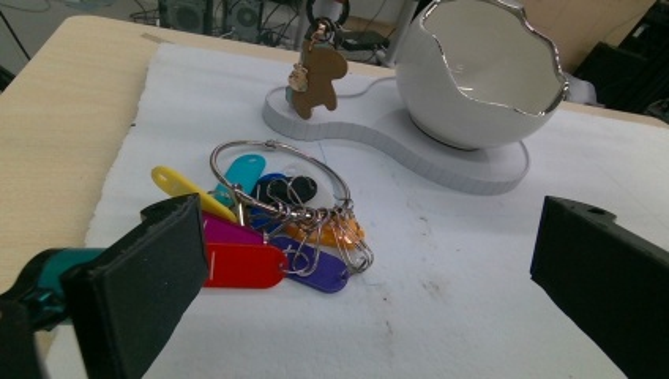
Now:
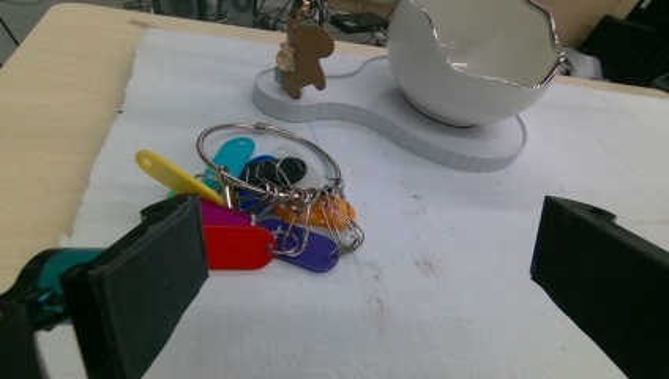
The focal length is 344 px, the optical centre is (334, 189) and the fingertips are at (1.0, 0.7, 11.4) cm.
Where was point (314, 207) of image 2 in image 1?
[325, 227]
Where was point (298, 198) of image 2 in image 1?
[310, 217]
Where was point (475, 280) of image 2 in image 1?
[481, 304]
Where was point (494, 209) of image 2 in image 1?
[498, 232]
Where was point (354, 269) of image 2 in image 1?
[363, 290]
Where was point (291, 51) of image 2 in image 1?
[304, 71]
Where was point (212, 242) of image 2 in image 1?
[223, 259]
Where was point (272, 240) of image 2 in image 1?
[282, 259]
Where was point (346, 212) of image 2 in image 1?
[355, 232]
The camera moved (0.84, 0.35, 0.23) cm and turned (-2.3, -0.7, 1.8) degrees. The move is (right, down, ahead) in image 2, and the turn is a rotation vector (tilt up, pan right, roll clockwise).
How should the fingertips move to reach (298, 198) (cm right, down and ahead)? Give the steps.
In image 1: (310, 217)
Lens distortion: small
Without the rotation = (310, 217) rotated by (2.3, 0.7, -1.8) degrees = (315, 204)
Parallax in x = 315 - 298 = 17 px
Pixels from centre = 315 - 334 = -19 px
Depth = (focal length * move right - pixels from centre * move ahead) / parallax = (344 * 0.84 - (-19) * 0.23) / 17 = (288.96 - (-4.37)) / 17 = 293.33 / 17 = 17.3 cm
Right of the camera = (x - centre x) * depth / focal length = (298 - 334) * 17.3 / 344 = -1.8 cm
Down from the camera = (y - centre y) * depth / focal length = (198 - 189) * 17.3 / 344 = 0.5 cm
From the fingertips = (right, down, depth) - fingertips = (-1.8, 0.5, 17.3) - (1.0, 0.7, 11.4) = (-2.8, -0.2, 5.9) cm
Would closing now pinch that exact spot? no
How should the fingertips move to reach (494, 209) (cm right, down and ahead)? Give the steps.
In image 1: (498, 232)
Lens distortion: small, but the parallax is too slight for a reliable depth
Depth ~ 25.0 cm
Right of the camera = (x - centre x) * depth / focal length = (494 - 334) * 25.0 / 344 = 11.6 cm
Down from the camera = (y - centre y) * depth / focal length = (209 - 189) * 25.0 / 344 = 1.5 cm
From the fingertips = (right, down, depth) - fingertips = (11.6, 1.5, 25.0) - (1.0, 0.7, 11.4) = (10.6, 0.8, 13.6) cm
Would closing now pinch that exact spot? no
